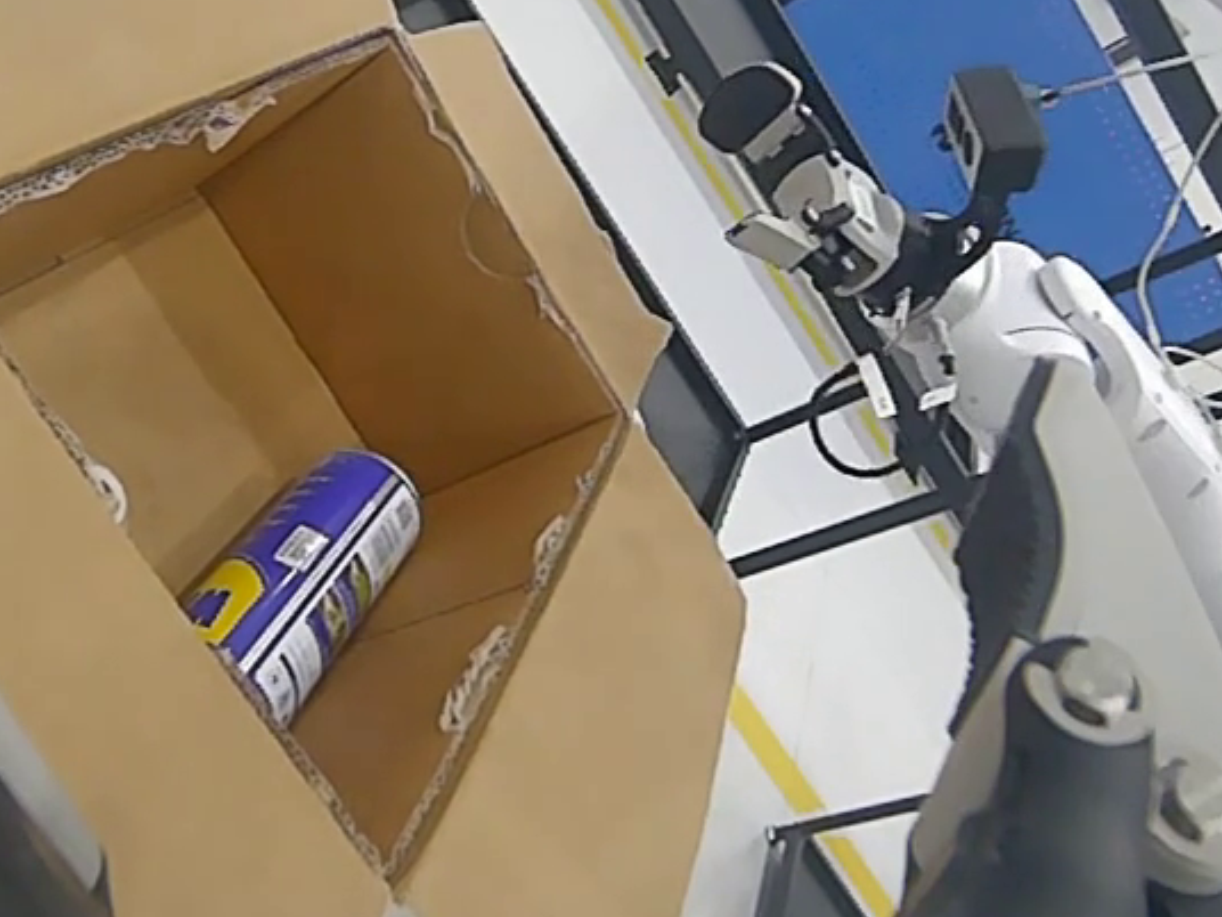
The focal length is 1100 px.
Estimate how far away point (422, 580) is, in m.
0.512
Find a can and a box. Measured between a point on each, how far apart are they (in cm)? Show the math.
Can: pixel (292, 589), depth ≈ 45.6 cm
Box: pixel (222, 231), depth ≈ 60.5 cm
Difference in the image plane ≈ 17.6 cm
Depth difference = 60.5 − 45.6 = 14.9 cm
Total distance = √(difference in the image plane² + depth difference²) = √(17.6² + 14.9²) = 23.1 cm
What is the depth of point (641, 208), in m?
2.791
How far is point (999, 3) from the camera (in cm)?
284.1
